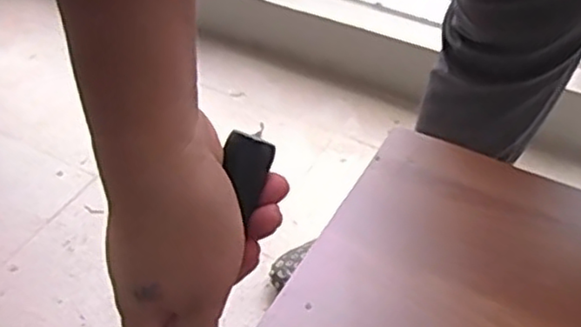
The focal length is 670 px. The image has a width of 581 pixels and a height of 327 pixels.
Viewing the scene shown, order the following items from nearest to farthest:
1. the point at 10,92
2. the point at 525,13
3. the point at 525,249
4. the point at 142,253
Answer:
the point at 142,253
the point at 525,249
the point at 525,13
the point at 10,92

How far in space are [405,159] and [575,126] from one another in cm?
66.8

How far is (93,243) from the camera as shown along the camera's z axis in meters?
0.993

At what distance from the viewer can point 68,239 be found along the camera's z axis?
3.247 ft

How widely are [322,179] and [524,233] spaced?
577mm

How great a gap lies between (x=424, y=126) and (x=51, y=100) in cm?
75.4

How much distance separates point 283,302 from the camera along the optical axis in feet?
1.558

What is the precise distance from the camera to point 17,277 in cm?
91.8

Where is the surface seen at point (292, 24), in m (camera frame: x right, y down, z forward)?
(0.000, -0.248, 1.230)

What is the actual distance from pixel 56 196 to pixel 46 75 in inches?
14.09

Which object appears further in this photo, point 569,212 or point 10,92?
point 10,92

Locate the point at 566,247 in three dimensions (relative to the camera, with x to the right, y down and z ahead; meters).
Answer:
(0.220, 0.069, 0.563)

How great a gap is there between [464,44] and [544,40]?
0.270ft

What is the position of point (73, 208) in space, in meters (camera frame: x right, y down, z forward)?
(-0.347, 0.071, 1.031)

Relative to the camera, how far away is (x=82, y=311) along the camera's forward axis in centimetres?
89.6

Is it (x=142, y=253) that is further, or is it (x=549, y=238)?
(x=549, y=238)

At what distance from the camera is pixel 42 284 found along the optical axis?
36.13 inches

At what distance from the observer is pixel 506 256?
53.8 centimetres

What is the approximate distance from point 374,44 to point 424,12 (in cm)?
9.9

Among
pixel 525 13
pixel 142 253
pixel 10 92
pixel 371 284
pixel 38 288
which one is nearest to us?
pixel 142 253

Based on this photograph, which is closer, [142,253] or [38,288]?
[142,253]

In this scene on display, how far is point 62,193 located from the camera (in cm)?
104.9

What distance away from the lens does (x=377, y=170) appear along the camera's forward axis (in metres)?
0.582
